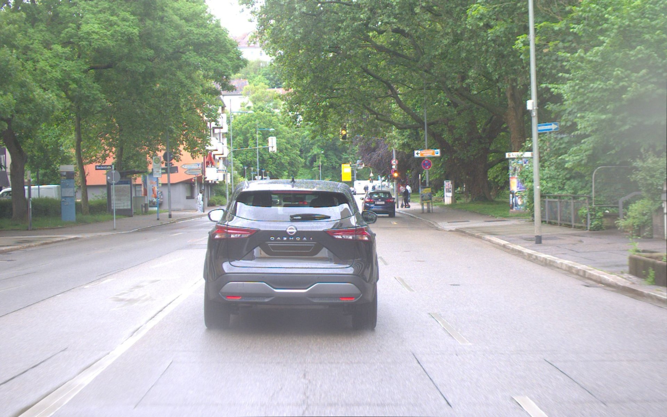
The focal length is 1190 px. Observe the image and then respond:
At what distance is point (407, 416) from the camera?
7.94 metres

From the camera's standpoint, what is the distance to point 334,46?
65.1m

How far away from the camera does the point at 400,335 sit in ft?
39.3

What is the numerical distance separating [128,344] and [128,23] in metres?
35.1

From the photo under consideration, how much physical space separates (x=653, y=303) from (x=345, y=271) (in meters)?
6.03

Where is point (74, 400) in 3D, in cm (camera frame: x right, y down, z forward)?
(-181, 137, 840)

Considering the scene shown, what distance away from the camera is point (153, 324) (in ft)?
42.5

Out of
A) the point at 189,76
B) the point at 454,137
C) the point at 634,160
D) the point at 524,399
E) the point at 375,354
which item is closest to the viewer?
the point at 524,399

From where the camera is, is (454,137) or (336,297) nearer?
(336,297)

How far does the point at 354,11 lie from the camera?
55901 mm

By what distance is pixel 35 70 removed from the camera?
40296 millimetres

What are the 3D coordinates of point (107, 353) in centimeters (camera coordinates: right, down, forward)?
(-201, 133, 1071)

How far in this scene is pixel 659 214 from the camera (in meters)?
28.8

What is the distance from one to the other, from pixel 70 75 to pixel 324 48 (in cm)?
2321

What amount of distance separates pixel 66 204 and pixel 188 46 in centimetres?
1733

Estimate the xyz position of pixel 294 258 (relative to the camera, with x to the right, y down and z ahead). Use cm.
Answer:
(-35, 52, 1154)

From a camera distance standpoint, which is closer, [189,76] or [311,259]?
[311,259]

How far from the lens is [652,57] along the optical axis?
3214 centimetres

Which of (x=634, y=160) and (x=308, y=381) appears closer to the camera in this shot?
(x=308, y=381)

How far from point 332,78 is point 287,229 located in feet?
185

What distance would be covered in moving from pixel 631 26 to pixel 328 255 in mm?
23269

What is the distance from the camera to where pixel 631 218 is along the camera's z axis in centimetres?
3307

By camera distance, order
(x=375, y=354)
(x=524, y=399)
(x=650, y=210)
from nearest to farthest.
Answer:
1. (x=524, y=399)
2. (x=375, y=354)
3. (x=650, y=210)
